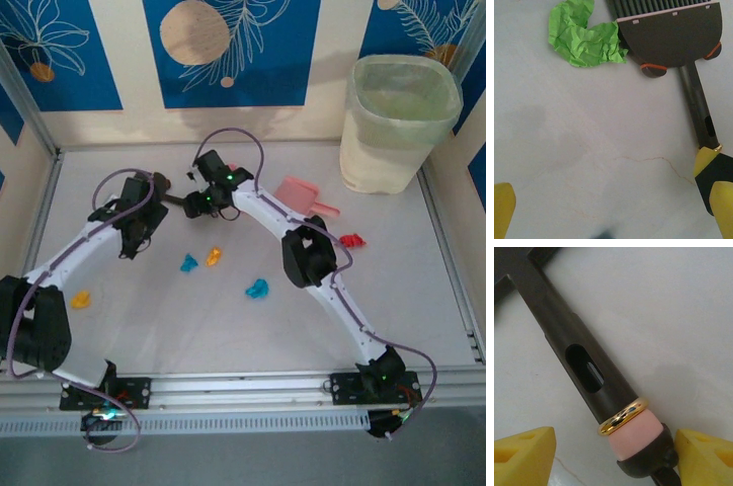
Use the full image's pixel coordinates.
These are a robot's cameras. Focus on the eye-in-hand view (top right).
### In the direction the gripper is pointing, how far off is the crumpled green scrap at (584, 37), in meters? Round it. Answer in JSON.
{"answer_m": 0.13}

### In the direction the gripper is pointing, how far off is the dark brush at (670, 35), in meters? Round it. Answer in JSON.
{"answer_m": 0.17}

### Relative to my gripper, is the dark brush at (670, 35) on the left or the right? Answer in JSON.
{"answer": "right"}

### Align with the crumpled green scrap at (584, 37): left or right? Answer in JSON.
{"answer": "left"}

